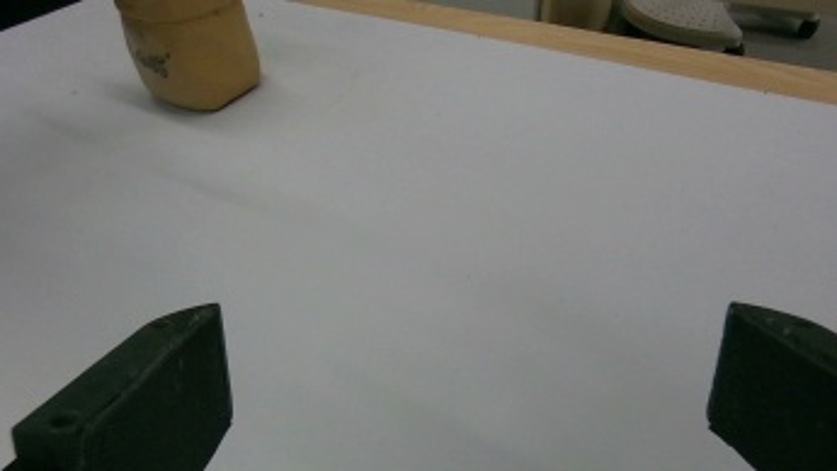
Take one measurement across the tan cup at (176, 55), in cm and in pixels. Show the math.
Physical span ≈ 7.7 cm
Endpoints: (132, 55), (258, 55)
Apparent span = 258 − 132 = 126 px
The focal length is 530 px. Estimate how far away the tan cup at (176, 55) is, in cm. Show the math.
Distance = focal length × physical span ÷ apparent span = 530 × 7.7 ÷ 126 = 32.4 cm
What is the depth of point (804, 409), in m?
0.07
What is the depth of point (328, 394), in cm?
19.3
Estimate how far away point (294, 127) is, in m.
0.33
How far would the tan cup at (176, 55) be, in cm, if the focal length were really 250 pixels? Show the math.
Distance = focal length × physical span ÷ apparent span = 250 × 7.7 ÷ 126 = 15.3 cm
